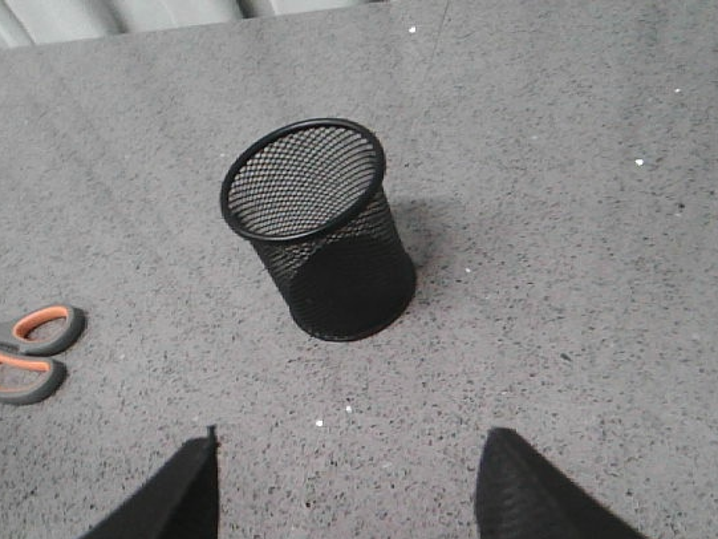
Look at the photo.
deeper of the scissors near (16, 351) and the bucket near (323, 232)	the scissors
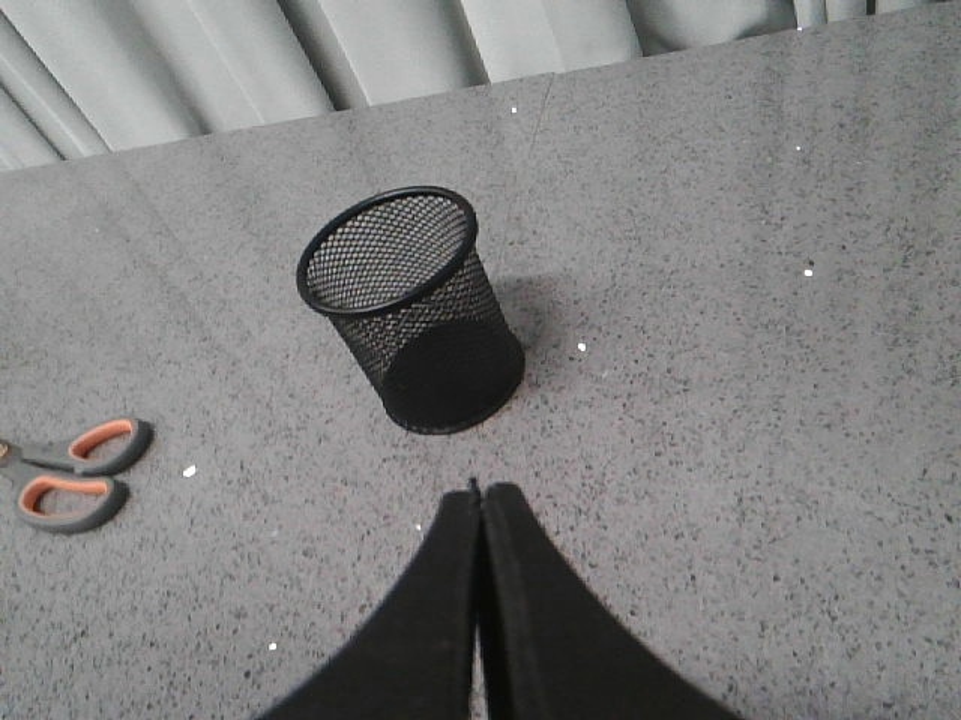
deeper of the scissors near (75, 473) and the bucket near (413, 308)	the scissors
